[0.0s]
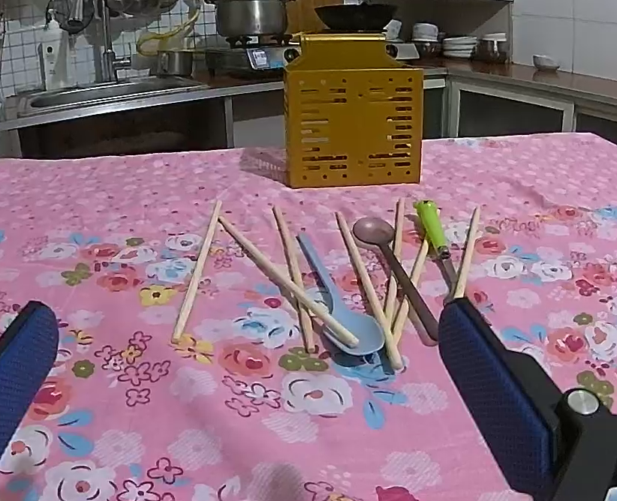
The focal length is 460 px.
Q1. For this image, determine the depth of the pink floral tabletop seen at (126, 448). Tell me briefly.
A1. It's roughly 20 centimetres from the lens.

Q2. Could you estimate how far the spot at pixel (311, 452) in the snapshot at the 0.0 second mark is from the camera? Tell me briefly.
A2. 20 centimetres from the camera.

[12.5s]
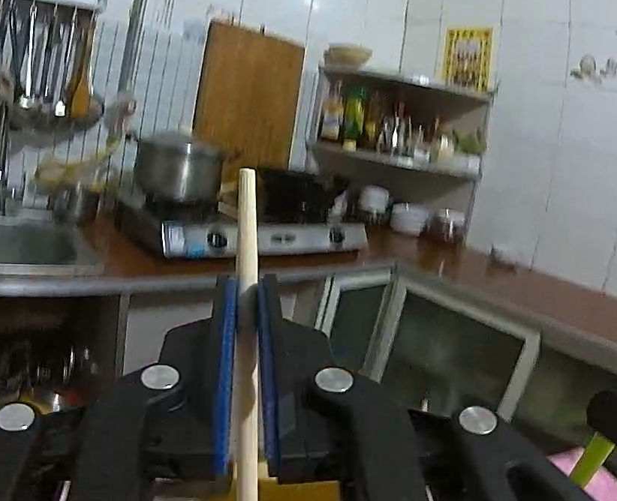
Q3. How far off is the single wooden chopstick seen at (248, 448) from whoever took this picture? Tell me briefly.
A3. Somewhere near 11 centimetres.

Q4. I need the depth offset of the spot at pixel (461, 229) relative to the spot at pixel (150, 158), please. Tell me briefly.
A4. 77 centimetres behind.

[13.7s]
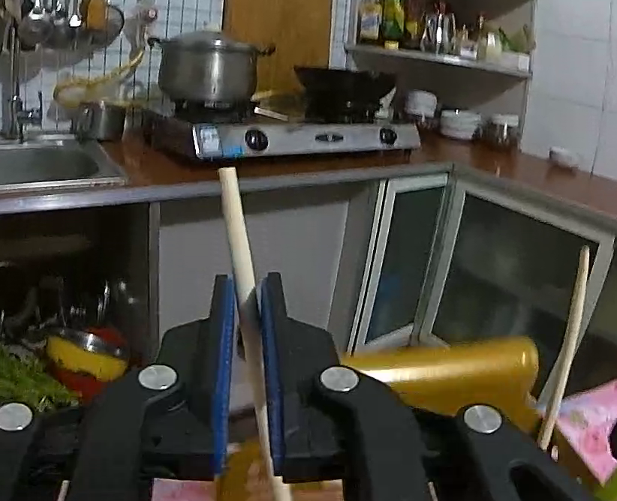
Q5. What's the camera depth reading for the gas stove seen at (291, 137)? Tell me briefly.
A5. It's roughly 104 centimetres from the lens.

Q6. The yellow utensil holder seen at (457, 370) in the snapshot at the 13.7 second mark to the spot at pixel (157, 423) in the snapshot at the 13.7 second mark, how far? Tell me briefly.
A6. Roughly 12 centimetres in a straight line.

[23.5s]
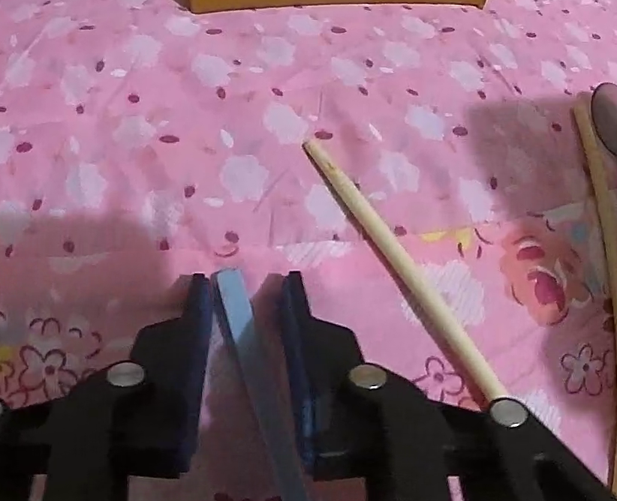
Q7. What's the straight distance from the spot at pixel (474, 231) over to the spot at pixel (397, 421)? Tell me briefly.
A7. Estimated: 9 centimetres.

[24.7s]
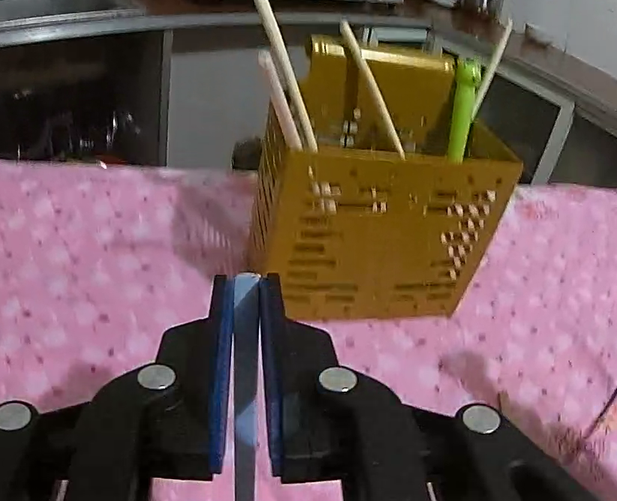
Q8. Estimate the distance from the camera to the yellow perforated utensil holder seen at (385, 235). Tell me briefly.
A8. Around 28 centimetres.

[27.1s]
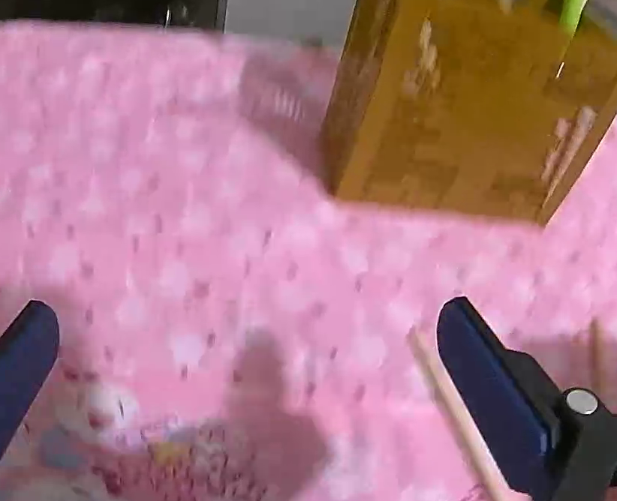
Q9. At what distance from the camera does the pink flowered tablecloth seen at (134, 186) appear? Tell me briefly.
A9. It's roughly 23 centimetres from the lens.

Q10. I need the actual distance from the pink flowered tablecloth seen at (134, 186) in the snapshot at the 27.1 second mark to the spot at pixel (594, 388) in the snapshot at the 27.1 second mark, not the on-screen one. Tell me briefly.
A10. I'd say 27 centimetres.

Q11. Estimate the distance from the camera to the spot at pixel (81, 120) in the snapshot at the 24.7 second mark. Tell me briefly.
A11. Maybe 118 centimetres.

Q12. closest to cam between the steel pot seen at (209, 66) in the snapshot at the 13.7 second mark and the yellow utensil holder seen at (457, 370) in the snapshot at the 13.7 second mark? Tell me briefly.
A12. I'd say the yellow utensil holder.

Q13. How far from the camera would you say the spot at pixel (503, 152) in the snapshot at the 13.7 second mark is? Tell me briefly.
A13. Looks like 164 centimetres.

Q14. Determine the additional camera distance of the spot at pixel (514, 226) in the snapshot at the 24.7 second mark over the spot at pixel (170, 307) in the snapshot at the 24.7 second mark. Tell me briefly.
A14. Around 16 centimetres, I think.

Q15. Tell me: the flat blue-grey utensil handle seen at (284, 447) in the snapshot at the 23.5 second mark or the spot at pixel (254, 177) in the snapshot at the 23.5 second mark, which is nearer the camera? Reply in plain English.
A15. Going with the flat blue-grey utensil handle seen at (284, 447) in the snapshot at the 23.5 second mark.

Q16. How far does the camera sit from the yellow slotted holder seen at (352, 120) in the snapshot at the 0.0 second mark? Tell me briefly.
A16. Around 49 centimetres.

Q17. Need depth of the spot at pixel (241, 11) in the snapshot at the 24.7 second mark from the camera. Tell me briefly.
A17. Looks like 94 centimetres.

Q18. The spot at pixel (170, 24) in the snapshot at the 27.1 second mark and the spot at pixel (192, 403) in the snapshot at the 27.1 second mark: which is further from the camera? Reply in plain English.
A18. Looks like the spot at pixel (170, 24) in the snapshot at the 27.1 second mark.

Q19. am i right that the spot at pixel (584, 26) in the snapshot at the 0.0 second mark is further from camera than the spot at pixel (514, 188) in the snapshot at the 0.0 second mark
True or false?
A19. true

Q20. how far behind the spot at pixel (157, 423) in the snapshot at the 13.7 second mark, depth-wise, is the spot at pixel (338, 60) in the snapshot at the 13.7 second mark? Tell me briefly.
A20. The gap is 160 centimetres.

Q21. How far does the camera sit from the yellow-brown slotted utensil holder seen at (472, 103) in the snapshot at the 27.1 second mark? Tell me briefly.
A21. 21 centimetres or so.

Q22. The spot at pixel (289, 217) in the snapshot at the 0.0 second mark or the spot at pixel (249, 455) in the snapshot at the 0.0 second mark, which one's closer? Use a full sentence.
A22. It looks like the spot at pixel (249, 455) in the snapshot at the 0.0 second mark is nearer.

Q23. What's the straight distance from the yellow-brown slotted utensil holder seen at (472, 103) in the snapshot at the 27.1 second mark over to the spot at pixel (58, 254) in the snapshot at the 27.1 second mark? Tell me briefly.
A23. I get 21 centimetres.

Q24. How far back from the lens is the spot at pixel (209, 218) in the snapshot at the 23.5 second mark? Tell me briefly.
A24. Around 14 centimetres.

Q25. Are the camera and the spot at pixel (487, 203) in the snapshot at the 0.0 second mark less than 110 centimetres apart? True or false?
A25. true

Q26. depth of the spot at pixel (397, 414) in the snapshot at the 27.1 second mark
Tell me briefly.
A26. I'd estimate 19 centimetres.

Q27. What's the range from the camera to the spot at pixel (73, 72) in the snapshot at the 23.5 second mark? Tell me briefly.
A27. Close to 15 centimetres.

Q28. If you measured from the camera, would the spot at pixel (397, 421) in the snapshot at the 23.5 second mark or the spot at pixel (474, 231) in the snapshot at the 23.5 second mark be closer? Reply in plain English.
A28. The spot at pixel (397, 421) in the snapshot at the 23.5 second mark, I think.

